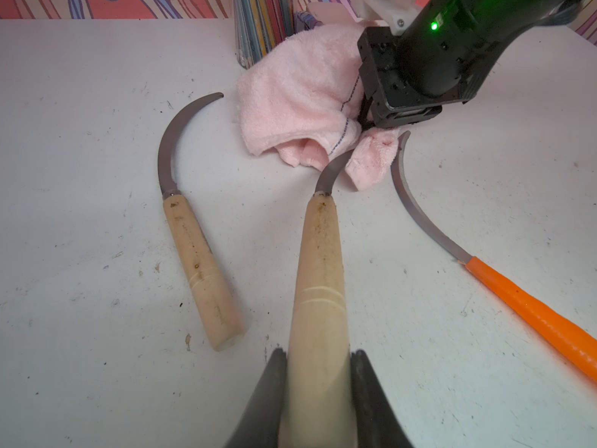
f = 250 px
What is the depth value of the orange-handled sickle at x=563, y=335? No need to be exact.
Answer: 18 cm.
How far away does point x=424, y=106 sit from the point where this was shot? No need to be exact.
Answer: 20 cm.
Please compare point x=183, y=81 and point x=154, y=411 and say which is nearer to the camera.
Answer: Point x=154, y=411.
How far does the camera sit from point x=56, y=244? No need to be exact.
Answer: 22 cm.
please estimate depth for point x=97, y=177
No need to be exact.
Answer: 26 cm.
